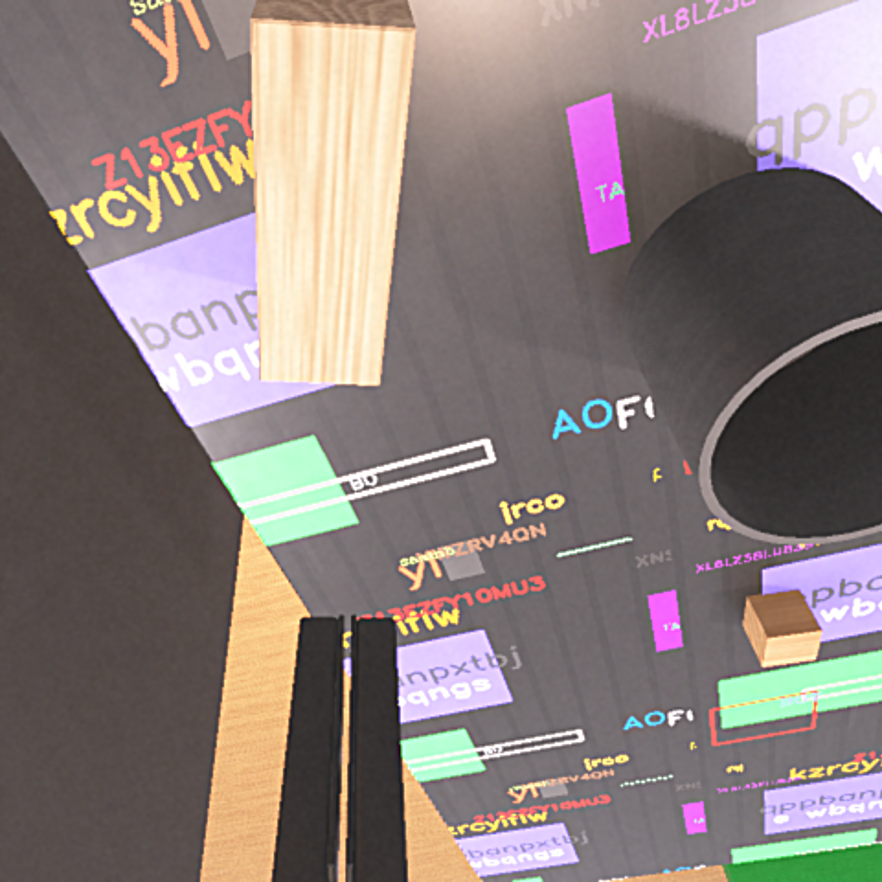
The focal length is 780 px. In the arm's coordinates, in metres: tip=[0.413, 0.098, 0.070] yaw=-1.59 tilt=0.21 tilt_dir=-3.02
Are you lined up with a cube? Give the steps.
Cube: pixel (781, 627)
Spot straight below the gripper: (343, 272)
Offset right in the image ≈ 0.206 m
Offset up in the image ≈ -0.211 m
Image right, in the arm's axes = (cos(yaw), sin(yaw)) = (cos(-1.59), sin(-1.59)) = (-0.019, -1.000)
Image up, in the arm's axes = (-sin(yaw), cos(yaw)) = (1.000, -0.019)
Move = offset right · image right + offset up · image up = 0.206 · (-0.019, -1.000) + (-0.211) · (1.000, -0.019) = (-0.215, -0.202) m
Goal = tip + move = (0.413, 0.098) + (-0.215, -0.202) = (0.198, -0.104) m
Distance to move = √((-0.215)² + (-0.202)²) = 0.295 m
Lined up (within 0.02 m)? 0.295 ≥ 0.02, so no
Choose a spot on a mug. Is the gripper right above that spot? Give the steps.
Mug: pixel (761, 309)
Spot straight below the gripper: (343, 272)
Offset right in the image ≈ 0.110 m
Offset up in the image ≈ -0.007 m
Image right, in the arm's axes = (cos(yaw), sin(yaw)) = (cos(-1.59), sin(-1.59)) = (-0.019, -1.000)
Image up, in the arm's axes = (-sin(yaw), cos(yaw)) = (1.000, -0.019)
Move = offset right · image right + offset up · image up = 0.110 · (-0.019, -1.000) + (-0.007) · (1.000, -0.019) = (-0.009, -0.110) m
Goal = tip + move = (0.413, 0.098) + (-0.009, -0.110) = (0.404, -0.012) m
Distance to move = √((-0.009)² + (-0.110)²) = 0.110 m
Lined up (within 0.02 m)? 0.110 ≥ 0.02, so no
